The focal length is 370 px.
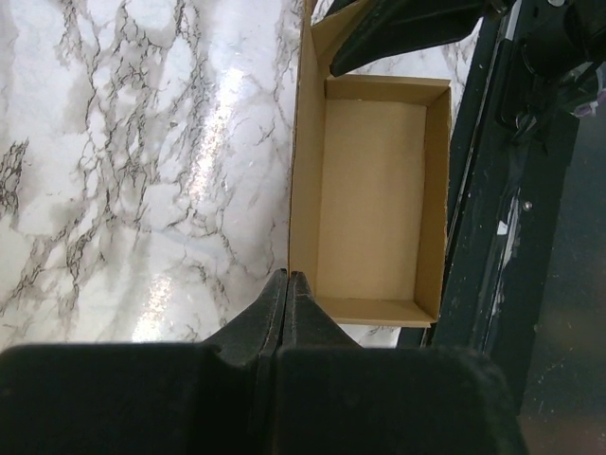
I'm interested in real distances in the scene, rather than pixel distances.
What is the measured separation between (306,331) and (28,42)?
1.235 ft

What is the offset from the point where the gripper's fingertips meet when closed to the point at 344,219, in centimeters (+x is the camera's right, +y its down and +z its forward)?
(3.9, -2.9, 16.8)

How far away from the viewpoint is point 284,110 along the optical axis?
366mm

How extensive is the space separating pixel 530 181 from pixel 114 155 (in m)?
0.445

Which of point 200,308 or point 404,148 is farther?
point 200,308

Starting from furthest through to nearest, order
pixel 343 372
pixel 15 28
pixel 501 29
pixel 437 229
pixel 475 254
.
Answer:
pixel 501 29 > pixel 475 254 > pixel 15 28 > pixel 437 229 > pixel 343 372

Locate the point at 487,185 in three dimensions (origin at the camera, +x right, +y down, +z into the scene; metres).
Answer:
(0.206, -0.053, 0.419)

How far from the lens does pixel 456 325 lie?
39.2 centimetres

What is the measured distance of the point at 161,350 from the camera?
3.4cm

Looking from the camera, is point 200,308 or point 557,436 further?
point 557,436

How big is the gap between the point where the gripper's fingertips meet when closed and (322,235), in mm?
172

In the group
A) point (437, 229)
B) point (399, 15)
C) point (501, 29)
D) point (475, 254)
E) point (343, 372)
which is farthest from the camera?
point (501, 29)

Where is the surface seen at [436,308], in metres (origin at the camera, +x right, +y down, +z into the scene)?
(0.102, 0.060, 0.289)

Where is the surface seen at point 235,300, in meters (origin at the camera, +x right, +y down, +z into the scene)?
(-0.064, 0.063, 0.337)

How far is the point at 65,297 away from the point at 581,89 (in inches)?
23.61

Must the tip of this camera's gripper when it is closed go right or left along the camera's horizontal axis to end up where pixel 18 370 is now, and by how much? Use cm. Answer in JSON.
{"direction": "left", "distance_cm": 1.9}

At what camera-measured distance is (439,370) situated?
3.3 centimetres

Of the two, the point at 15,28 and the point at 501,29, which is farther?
the point at 501,29

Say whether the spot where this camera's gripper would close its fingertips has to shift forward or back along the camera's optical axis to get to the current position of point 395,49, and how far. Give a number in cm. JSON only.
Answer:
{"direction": "forward", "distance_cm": 5.5}

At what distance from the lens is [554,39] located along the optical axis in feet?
1.299

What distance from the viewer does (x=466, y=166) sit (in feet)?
1.366

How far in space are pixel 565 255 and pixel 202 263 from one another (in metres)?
0.414

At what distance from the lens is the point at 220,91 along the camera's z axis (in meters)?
0.351

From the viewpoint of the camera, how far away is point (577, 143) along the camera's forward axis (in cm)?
45.5

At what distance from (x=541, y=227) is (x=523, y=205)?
0.035 metres

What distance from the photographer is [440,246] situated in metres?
0.287

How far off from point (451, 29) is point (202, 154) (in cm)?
22.8
